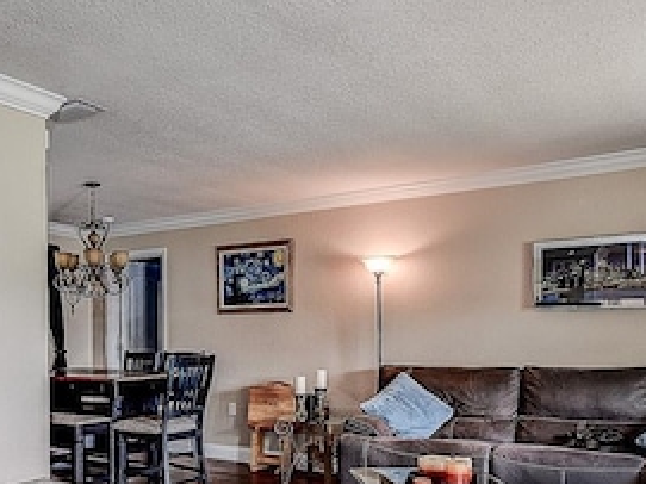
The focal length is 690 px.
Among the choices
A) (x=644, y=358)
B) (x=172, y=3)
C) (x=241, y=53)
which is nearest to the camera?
(x=172, y=3)

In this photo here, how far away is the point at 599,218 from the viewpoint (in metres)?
4.90

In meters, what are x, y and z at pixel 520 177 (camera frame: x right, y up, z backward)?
(1.34, 0.41, -5.14)

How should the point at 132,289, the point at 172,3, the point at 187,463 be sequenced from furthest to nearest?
the point at 132,289, the point at 187,463, the point at 172,3

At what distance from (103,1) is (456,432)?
345 centimetres

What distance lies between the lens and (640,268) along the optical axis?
4717 millimetres

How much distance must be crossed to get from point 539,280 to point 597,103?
5.01 ft

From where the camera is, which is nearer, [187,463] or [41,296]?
[41,296]

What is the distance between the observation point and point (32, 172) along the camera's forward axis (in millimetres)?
3165

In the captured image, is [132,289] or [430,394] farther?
[132,289]

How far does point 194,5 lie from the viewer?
2.52m

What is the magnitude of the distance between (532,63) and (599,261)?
2.05m

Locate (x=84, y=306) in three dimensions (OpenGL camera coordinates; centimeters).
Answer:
(-254, -69, -706)

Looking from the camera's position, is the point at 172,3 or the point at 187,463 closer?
the point at 172,3

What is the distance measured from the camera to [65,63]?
2927mm

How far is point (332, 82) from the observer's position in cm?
333

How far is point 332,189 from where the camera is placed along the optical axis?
18.4 ft

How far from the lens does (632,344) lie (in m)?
4.72

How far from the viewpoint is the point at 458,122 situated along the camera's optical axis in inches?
158

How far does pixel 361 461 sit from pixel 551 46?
2617mm

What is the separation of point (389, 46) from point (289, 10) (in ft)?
1.74

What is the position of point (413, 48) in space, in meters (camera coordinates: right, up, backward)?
(0.34, 0.76, -3.00)

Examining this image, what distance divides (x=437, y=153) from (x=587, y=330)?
1.57 m
